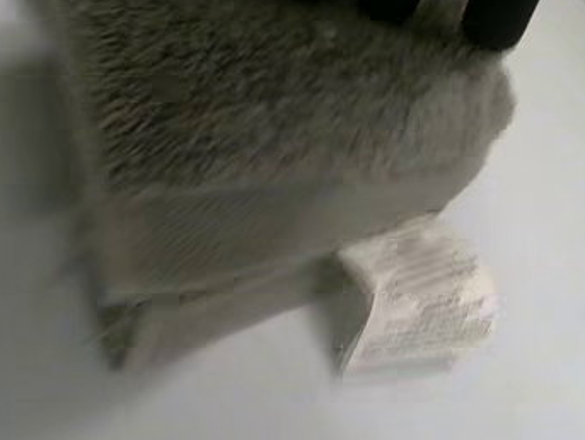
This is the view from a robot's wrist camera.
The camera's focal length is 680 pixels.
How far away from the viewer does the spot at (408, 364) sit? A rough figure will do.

19 cm.

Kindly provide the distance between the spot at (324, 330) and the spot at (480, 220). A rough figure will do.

10 cm.

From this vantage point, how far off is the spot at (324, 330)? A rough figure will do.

17 cm.

